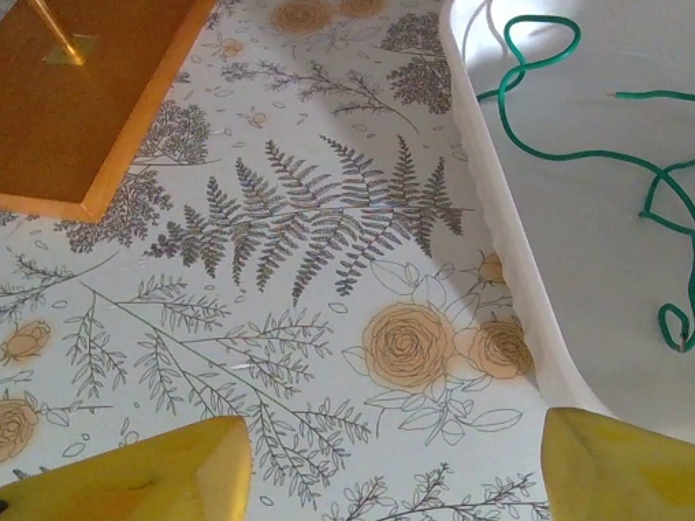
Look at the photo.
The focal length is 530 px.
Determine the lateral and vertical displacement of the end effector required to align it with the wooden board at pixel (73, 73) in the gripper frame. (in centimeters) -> left: 18.3, then up: 2.8
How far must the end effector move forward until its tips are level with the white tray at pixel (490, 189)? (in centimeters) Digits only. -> 12.2
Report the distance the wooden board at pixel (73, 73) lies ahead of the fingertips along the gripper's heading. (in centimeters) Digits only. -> 24.8
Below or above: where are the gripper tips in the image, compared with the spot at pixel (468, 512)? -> Above.
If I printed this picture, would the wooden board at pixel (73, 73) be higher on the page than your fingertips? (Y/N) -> Y.
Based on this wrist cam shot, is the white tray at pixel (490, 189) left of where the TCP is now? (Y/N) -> N.
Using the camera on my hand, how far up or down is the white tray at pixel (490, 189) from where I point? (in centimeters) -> up: 0.2
